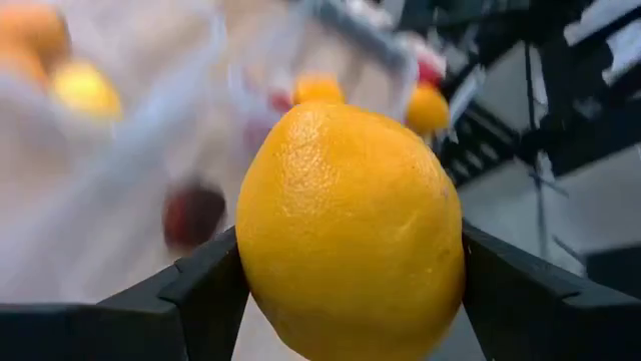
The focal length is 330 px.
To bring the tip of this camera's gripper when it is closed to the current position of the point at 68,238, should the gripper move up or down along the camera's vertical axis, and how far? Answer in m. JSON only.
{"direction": "down", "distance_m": 0.036}

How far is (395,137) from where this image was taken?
88 millimetres

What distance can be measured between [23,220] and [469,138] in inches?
30.96

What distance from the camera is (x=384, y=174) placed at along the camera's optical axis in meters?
0.08

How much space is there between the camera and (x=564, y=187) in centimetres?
274.3

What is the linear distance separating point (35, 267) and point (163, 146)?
17.8cm

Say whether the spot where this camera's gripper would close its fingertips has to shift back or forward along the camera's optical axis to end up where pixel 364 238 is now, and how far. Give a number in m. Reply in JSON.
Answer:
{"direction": "back", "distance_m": 0.033}

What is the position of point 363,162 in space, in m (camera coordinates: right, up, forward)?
(0.010, 0.005, 0.081)

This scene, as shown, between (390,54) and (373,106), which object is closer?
(390,54)

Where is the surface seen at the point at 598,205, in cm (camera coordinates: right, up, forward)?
(216.2, -17.0, 251.4)

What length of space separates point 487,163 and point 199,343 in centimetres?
85.4

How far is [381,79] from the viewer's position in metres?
0.68

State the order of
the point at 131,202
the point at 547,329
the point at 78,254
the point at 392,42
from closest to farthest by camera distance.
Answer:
the point at 547,329
the point at 78,254
the point at 131,202
the point at 392,42

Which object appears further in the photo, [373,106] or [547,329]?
[373,106]

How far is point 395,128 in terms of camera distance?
0.301ft

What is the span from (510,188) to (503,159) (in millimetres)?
1885

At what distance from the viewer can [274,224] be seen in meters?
0.08

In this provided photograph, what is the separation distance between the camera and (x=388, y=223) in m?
0.08

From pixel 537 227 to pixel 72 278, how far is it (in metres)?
2.73

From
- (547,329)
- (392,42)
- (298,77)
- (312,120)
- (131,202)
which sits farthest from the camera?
(298,77)

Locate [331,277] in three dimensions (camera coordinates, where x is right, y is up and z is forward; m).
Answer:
(0.002, -0.022, 0.077)

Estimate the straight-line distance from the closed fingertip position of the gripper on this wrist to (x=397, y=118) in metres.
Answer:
0.32

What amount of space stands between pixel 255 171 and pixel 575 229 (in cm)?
319.6

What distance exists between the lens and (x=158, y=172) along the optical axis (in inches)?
15.37

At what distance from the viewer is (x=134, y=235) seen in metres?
0.35

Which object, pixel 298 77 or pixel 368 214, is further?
pixel 298 77

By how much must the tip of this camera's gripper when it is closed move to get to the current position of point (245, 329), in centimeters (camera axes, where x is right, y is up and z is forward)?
(-9.5, -14.3, 24.9)
